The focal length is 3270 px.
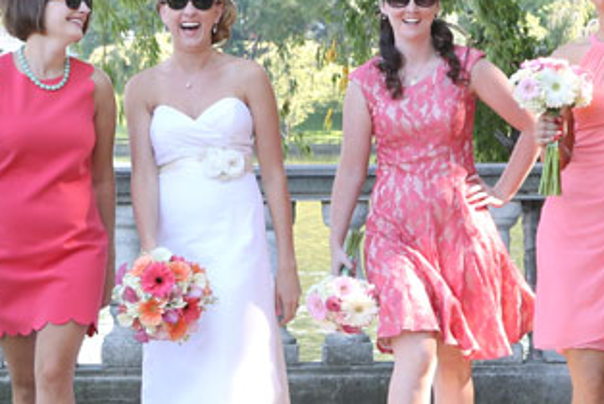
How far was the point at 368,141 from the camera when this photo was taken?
11578 mm

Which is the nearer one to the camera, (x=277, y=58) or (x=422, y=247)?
(x=422, y=247)

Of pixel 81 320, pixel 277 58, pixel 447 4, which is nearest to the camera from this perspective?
pixel 81 320

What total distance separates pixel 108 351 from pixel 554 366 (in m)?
2.18

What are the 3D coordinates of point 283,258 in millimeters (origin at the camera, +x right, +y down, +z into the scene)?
(-65, 203, 11736)

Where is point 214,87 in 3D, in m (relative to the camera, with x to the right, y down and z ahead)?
(-0.30, -0.40, 11.36)

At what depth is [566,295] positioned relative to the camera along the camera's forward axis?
1101cm

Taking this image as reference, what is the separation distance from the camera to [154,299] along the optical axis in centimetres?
1074

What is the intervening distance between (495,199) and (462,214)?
194 millimetres

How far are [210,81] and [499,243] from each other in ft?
4.07

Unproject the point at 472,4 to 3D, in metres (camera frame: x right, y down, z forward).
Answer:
(1.12, -1.30, 21.53)

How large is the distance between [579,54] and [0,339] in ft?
7.20

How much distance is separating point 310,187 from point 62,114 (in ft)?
17.0

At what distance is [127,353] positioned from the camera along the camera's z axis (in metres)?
15.9

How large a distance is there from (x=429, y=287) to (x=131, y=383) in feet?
14.9

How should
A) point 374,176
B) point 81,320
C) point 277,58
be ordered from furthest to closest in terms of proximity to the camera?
point 277,58 → point 374,176 → point 81,320

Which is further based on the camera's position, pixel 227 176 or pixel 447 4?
pixel 447 4

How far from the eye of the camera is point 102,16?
22.4 metres

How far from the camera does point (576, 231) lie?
11.0m

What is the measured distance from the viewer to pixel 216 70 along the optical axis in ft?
37.4

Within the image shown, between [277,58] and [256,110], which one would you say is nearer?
[256,110]

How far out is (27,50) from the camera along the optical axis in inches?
432

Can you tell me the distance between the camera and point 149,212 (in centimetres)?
1139
